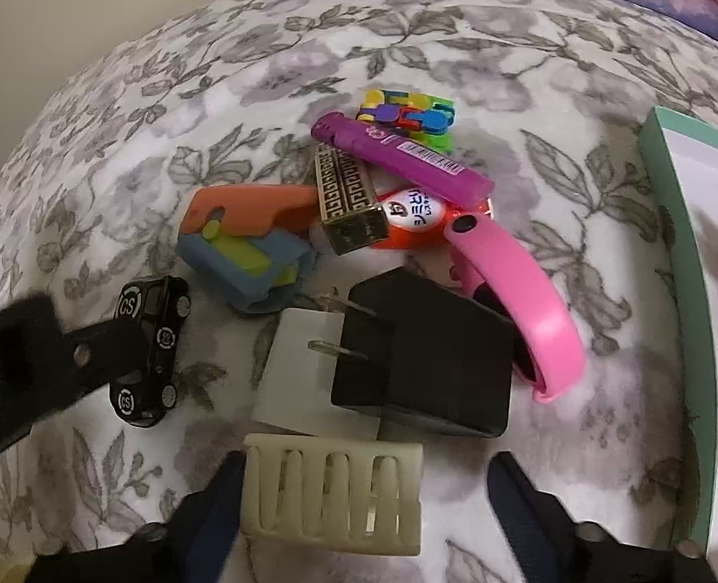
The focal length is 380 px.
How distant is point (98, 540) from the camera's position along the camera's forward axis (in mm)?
130

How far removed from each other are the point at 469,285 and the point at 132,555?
5.21 inches

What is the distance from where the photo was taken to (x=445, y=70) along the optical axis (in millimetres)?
204

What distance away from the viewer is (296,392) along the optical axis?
0.376 feet

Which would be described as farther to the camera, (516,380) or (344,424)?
(516,380)

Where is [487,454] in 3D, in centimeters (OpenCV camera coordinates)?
(4.6, 5.6, 11.8)

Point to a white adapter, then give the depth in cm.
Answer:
[301, 372], 11.7 cm

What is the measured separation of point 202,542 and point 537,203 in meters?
0.175

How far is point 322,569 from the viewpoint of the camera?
0.365 feet

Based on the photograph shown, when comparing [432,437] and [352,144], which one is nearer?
[432,437]

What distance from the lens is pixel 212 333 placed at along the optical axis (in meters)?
0.161

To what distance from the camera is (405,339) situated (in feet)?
0.300

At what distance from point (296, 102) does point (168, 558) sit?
23.6 centimetres

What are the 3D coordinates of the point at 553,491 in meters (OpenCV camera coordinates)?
(0.070, 0.068, 0.107)

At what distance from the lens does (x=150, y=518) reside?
5.15 inches

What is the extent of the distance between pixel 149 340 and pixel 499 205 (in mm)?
163

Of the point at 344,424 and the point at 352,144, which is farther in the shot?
the point at 352,144

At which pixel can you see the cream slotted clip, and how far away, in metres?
(335, 495), 0.085 metres

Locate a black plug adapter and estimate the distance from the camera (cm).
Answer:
[430,360], 9.3 cm

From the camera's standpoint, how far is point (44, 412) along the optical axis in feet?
0.190

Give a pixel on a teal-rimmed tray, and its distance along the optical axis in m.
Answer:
(676, 231), 0.120 m
